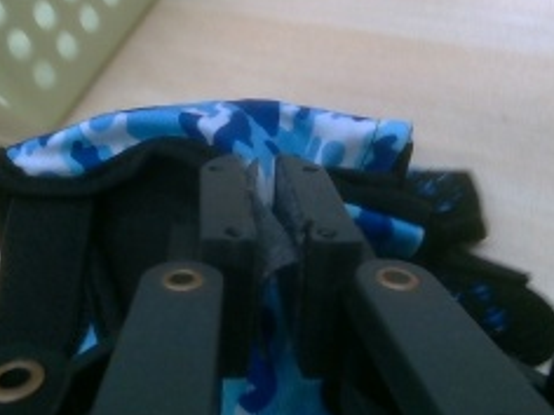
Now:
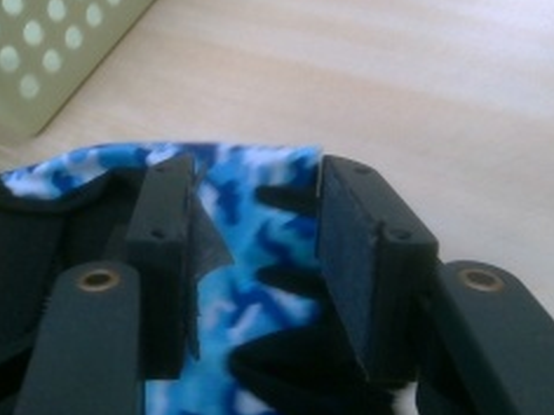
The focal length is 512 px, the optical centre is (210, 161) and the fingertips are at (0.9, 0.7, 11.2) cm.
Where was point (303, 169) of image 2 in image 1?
[388, 150]
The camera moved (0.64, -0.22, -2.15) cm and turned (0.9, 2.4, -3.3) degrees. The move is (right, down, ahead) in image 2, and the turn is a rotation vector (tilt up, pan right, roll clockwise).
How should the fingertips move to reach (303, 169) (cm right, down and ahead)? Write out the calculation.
In image 1: (388, 150)
Lens distortion: small
Without the rotation = (388, 150) rotated by (-0.9, -2.4, 3.3) degrees = (364, 168)
Parallax in x = 364 - 303 = 61 px
Pixels from centre = 364 - 210 = 154 px
Depth = (focal length * move right - pixels from centre * move ahead) / parallax = (512 * 0.64 - 154 * (-2.15)) / 61 = (327.68 - (-331.1)) / 61 = 658.78 / 61 = 10.8 cm
Right of the camera = (x - centre x) * depth / focal length = (303 - 210) * 10.8 / 512 = 2.0 cm
Down from the camera = (y - centre y) * depth / focal length = (169 - 161) * 10.8 / 512 = 0.2 cm
From the fingertips = (right, down, depth) - fingertips = (2.0, 0.2, 10.8) - (0.9, 0.7, 11.2) = (1.1, -0.5, -0.4) cm
Between the fingers? yes
